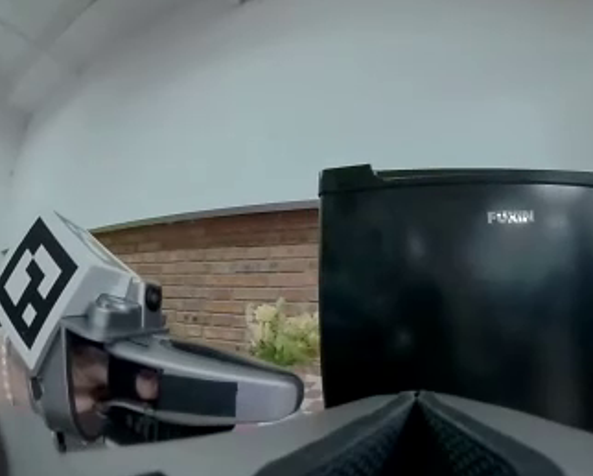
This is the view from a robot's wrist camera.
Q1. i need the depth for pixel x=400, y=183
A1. 27.9 cm

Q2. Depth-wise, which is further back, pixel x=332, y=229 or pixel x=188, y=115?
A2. Pixel x=188, y=115

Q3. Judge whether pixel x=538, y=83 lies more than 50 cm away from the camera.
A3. Yes

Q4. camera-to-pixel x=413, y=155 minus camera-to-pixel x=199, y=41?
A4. -76.6 cm

